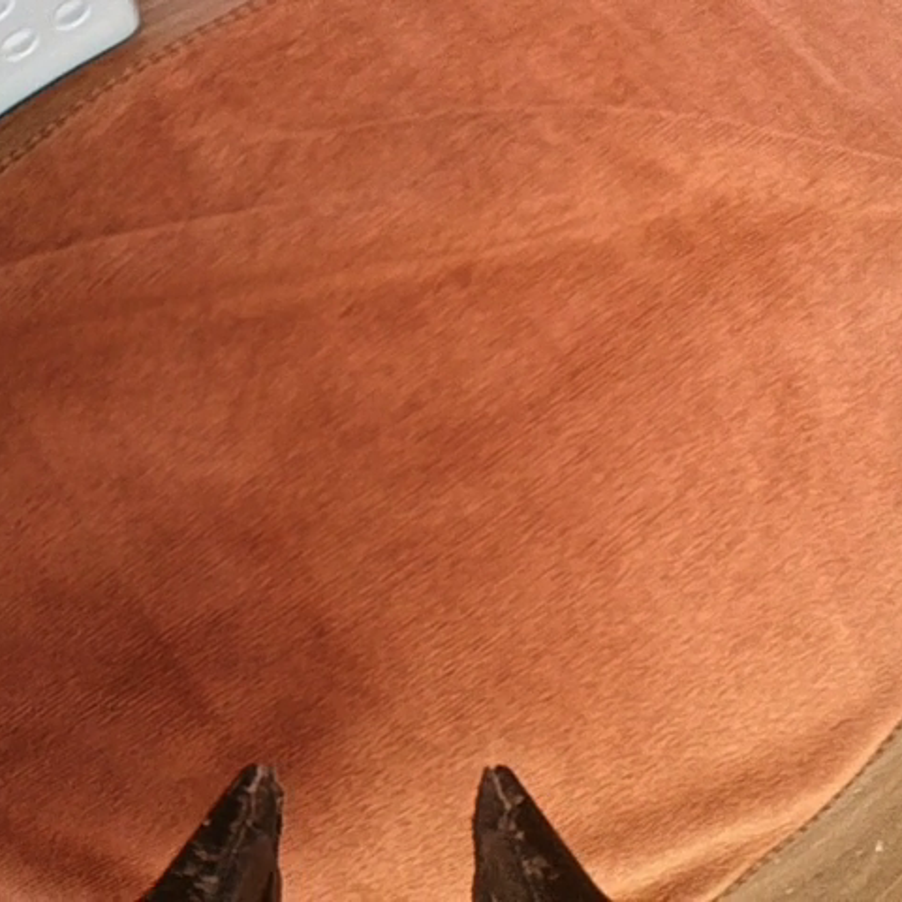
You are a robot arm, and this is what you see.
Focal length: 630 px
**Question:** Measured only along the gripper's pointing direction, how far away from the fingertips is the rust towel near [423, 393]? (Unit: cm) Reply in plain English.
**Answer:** Around 7 centimeters to go.

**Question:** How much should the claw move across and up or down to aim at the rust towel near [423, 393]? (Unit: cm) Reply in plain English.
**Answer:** 1 centimeter right and 5 centimeters up should do it.

